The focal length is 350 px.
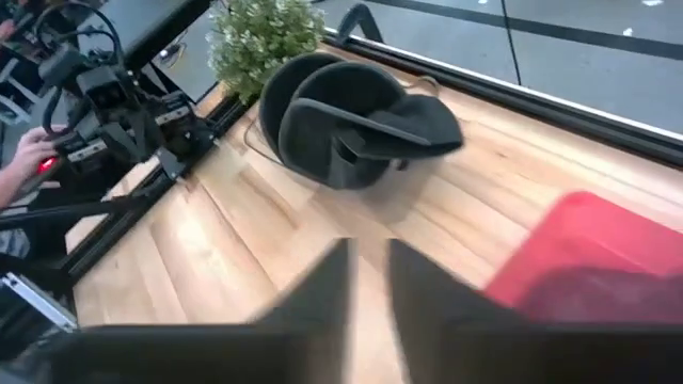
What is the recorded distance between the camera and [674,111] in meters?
1.176

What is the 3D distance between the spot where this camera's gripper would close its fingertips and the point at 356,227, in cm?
36.4

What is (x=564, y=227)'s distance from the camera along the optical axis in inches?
12.45

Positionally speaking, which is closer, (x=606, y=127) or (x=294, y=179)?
(x=606, y=127)

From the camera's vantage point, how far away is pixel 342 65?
0.391 metres

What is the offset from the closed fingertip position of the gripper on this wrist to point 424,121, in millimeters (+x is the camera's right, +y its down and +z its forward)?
(78, -94, 247)

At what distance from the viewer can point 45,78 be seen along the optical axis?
46.7cm

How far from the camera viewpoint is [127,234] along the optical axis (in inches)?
27.88

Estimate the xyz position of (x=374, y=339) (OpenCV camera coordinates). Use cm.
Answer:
(4.0, 16.4, 38.8)

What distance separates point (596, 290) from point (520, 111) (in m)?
0.256

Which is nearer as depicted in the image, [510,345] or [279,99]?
[510,345]

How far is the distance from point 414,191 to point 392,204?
3.4 cm

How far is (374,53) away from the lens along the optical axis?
62.9cm

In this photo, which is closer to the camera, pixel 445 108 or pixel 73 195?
pixel 445 108

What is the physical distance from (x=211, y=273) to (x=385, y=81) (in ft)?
1.294

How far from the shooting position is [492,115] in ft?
1.530

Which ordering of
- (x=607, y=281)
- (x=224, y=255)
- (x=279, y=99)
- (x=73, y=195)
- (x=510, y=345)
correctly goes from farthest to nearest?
(x=73, y=195), (x=224, y=255), (x=279, y=99), (x=607, y=281), (x=510, y=345)

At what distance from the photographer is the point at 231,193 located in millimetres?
627

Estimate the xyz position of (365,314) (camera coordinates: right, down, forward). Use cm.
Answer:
(3.2, 14.1, 40.6)

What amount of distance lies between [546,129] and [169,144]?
649 millimetres

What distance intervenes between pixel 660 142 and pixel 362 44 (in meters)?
0.477

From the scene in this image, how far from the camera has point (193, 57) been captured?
2946 mm

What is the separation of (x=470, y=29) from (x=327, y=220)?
1759 millimetres

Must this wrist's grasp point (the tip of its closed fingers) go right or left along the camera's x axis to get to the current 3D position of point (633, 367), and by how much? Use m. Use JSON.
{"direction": "right", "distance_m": 0.020}

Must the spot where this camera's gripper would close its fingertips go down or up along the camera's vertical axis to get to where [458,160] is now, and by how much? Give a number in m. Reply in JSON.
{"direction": "up", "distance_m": 0.063}

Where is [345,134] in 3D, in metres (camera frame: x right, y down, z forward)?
(0.007, -0.060, 0.348)

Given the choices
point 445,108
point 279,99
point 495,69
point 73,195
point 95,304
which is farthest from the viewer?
point 495,69
